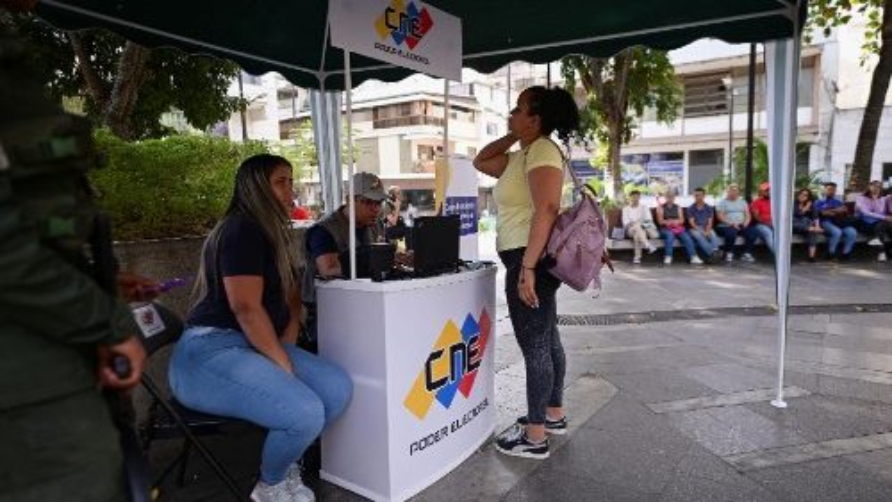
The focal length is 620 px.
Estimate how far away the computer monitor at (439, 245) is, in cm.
310.4
